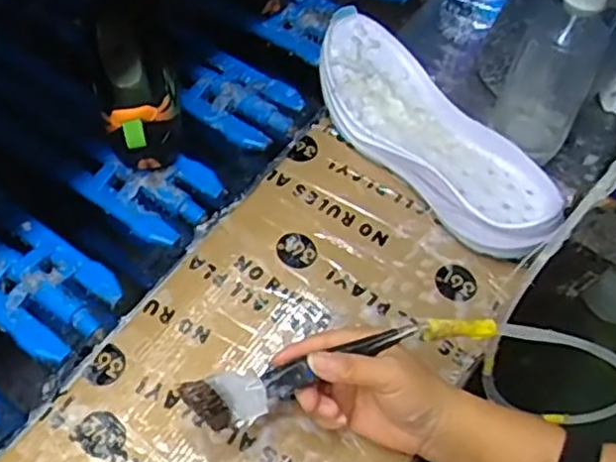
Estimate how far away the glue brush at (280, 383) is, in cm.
45.8
